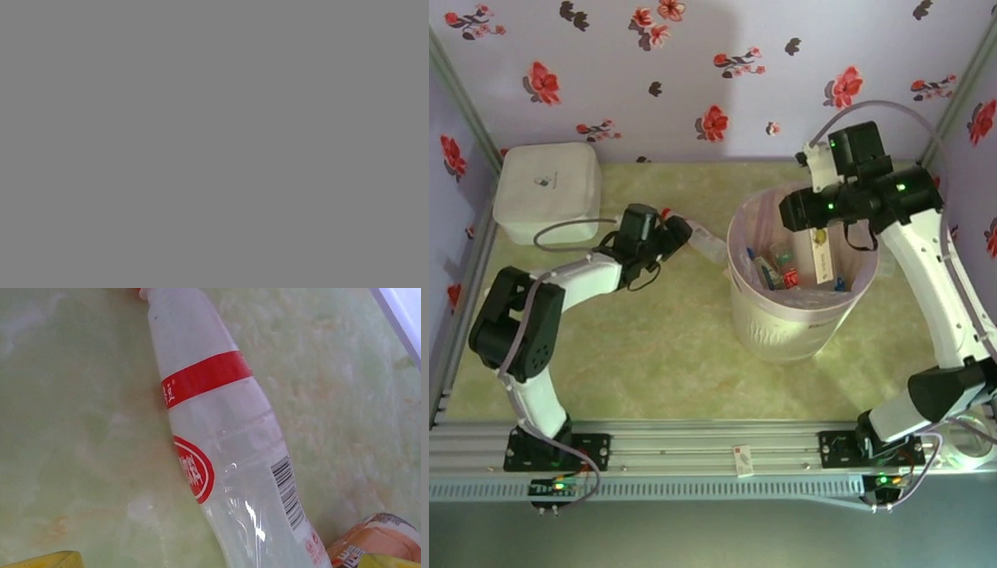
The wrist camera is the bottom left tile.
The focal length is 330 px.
Operator: How far forward is the red-capped bottle at (229,480), measured from the fingertips along where the gripper points?
Robot: ~6.0 centimeters.
Operator: Verify: TCP axis passes within 4 centimeters of the red-capped bottle at (229,480).
Robot: Yep.
